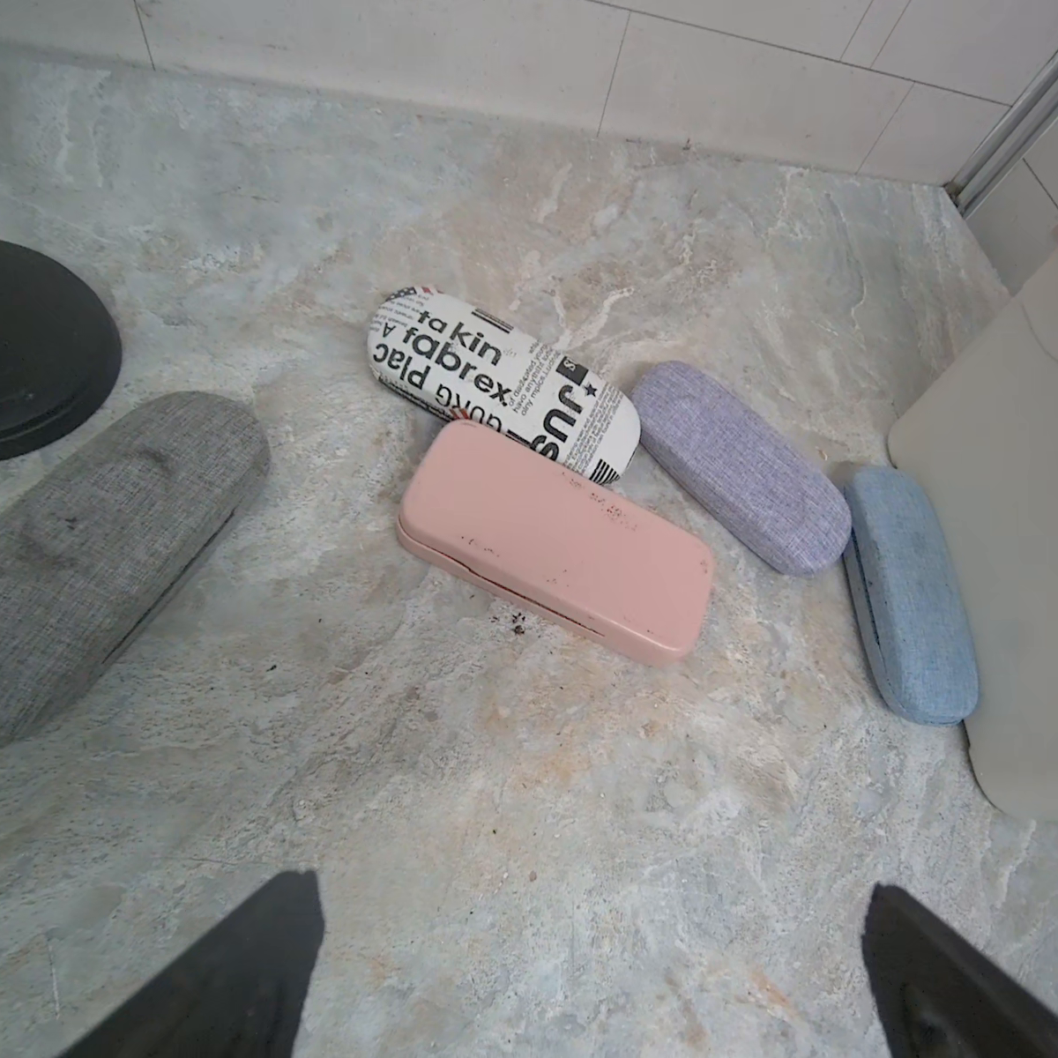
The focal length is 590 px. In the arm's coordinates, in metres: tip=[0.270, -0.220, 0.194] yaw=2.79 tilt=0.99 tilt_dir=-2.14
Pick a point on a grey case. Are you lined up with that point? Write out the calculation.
Grey case: pixel (62, 568)
Spot straight below the gripper: (462, 890)
Gap right in the picture ≈ -0.163 m
Gap up in the picture ≈ 0.100 m
Picture right, in the arm's axes = (cos(yaw), sin(yaw)) = (cos(2.79), sin(2.79)) = (-0.939, 0.344)
Picture up, in the arm's axes = (-sin(yaw), cos(yaw)) = (-0.344, -0.939)
Move = gap right × picture right + gap up × picture up = -0.163 × (-0.939, 0.344) + 0.100 × (-0.344, -0.939) = (0.119, -0.150) m
Goal = tip + move = (0.270, -0.220) + (0.119, -0.150) = (0.389, -0.370) m
Distance to move = √(0.119² + (-0.150)²) = 0.191 m
Lined up (within 0.02 m)? 0.191 ≥ 0.02, so no
